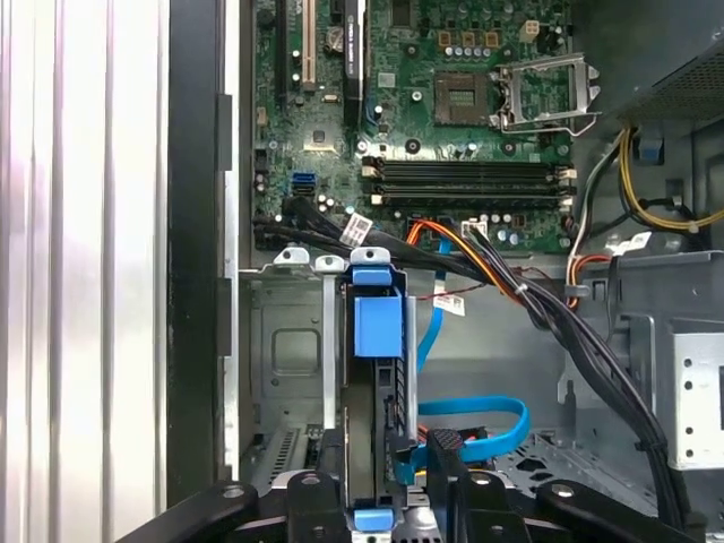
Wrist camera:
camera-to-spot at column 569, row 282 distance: 0.33 m
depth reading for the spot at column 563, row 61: 0.33 m
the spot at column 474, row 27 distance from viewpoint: 0.35 m
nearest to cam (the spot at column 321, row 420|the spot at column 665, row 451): the spot at column 665, row 451
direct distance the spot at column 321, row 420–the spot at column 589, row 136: 0.31 m
